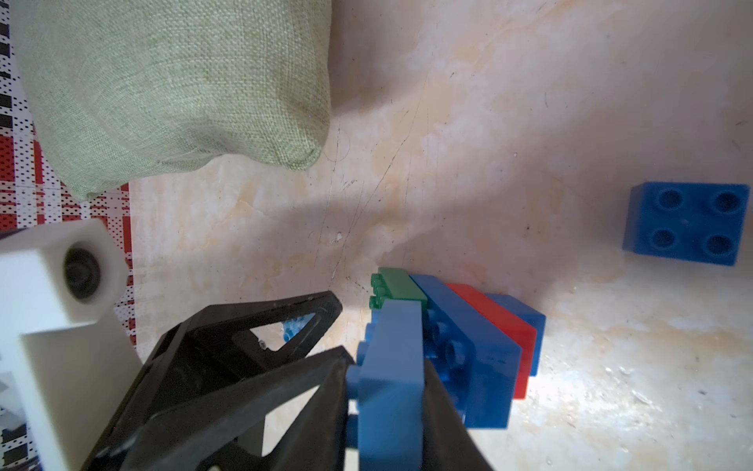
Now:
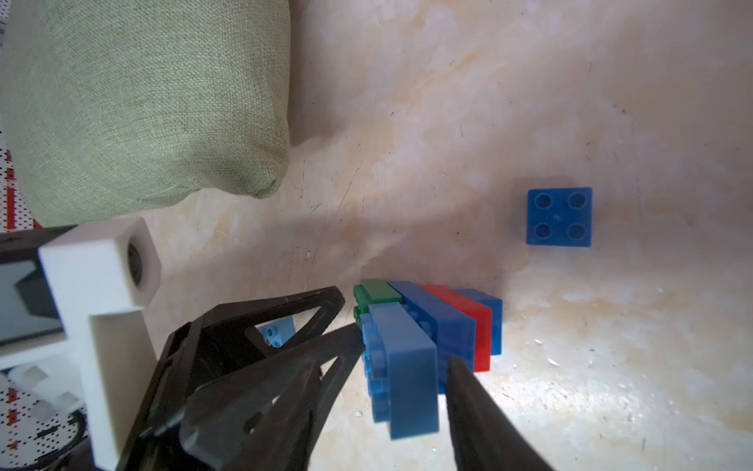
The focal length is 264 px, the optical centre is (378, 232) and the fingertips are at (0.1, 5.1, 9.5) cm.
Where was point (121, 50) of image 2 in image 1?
out of view
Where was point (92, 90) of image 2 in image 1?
[100, 26]
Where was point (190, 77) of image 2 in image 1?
[214, 8]
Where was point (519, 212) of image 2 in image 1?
[617, 209]
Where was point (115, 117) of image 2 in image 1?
[127, 61]
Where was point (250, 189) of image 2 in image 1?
[284, 159]
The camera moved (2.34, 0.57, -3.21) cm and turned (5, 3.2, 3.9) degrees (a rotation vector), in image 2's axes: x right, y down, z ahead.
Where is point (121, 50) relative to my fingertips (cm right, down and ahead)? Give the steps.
In image 1: out of view, so can't triangulate
Depth by eye: about 17.3 cm
Right of the camera: about -16.9 cm
Down from the camera: about -11.1 cm
From the fingertips = (right, down, depth) - fingertips = (-16.9, -11.1, 17.3) - (0.1, 5.1, 9.5) = (-17.0, -16.2, 7.8) cm
Between the fingers? no
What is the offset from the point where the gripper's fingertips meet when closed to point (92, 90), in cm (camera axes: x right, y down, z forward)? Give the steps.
In image 1: (100, 26)
Lens distortion: small
With the camera's turn undone = (100, 26) rotated by (-5, -3.2, -3.9) degrees = (72, 69)
Disparity in y = 69 - 90 = -21 px
Pixels from centre = 69 - 232 = -163 px
Depth = (focal length * move down - pixels from centre * move ahead) / disparity = (264 * 0.57 - (-163) * (-3.21)) / (-21) = (150.48 - 523.23) / (-21) = -372.75 / (-21) = 17.8 cm
Right of the camera: about -19.4 cm
Down from the camera: about -8.9 cm
From the fingertips = (right, down, depth) - fingertips = (-19.4, -8.9, 17.8) - (0.1, 5.1, 9.5) = (-19.5, -14.0, 8.3) cm
Between the fingers? no
